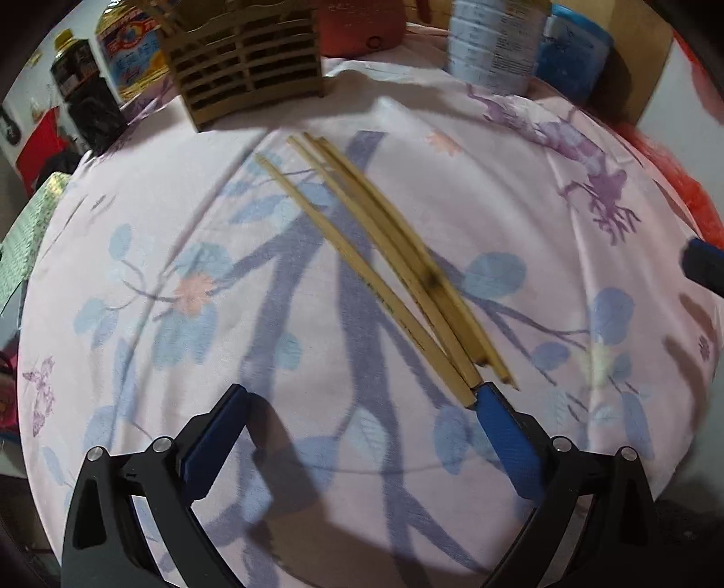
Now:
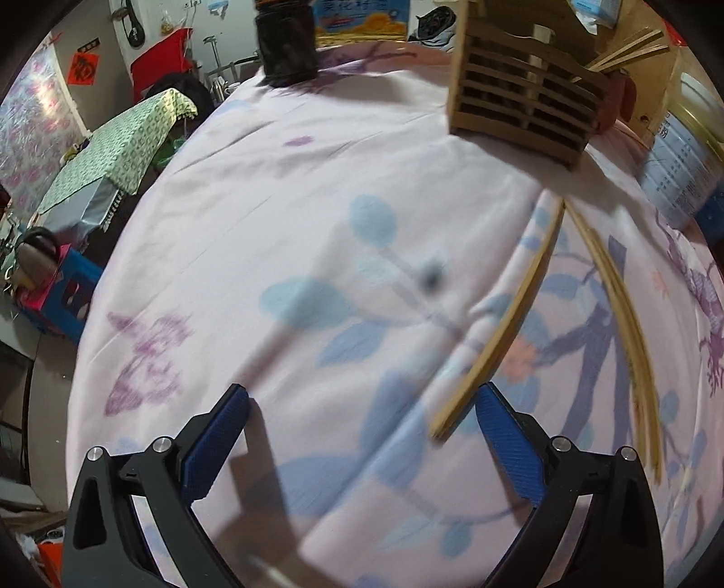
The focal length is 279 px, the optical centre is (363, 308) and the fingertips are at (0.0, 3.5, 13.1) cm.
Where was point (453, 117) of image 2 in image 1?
[193, 118]
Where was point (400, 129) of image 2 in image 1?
[163, 150]
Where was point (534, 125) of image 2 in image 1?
[262, 81]
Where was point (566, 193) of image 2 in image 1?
[300, 120]
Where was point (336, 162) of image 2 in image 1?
[112, 206]
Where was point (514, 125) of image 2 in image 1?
[244, 91]
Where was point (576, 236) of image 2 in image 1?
[293, 154]
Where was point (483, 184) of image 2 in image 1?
[204, 162]
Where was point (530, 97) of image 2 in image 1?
[241, 62]
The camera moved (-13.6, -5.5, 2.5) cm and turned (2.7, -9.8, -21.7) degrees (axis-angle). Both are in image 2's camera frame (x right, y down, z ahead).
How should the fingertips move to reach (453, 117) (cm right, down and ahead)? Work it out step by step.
Match in image 1: (193, 118)
Lens distortion: too large to triangulate
Depth ≈ 19.6 cm
Right of the camera ≈ 8.0 cm
Down from the camera ≈ -17.0 cm
From the fingertips = (right, down, depth) - fingertips = (8.0, -17.0, 19.6) - (0.0, 3.5, 13.1) = (8.0, -20.5, 6.5) cm
Between the fingers? no
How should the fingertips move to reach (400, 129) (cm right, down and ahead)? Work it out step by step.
Match in image 1: (163, 150)
Lens distortion: too large to triangulate
Depth ≈ 21.1 cm
Right of the camera ≈ 3.3 cm
Down from the camera ≈ -16.0 cm
From the fingertips = (right, down, depth) - fingertips = (3.3, -16.0, 21.1) - (0.0, 3.5, 13.1) = (3.3, -19.5, 8.0) cm
Between the fingers? no
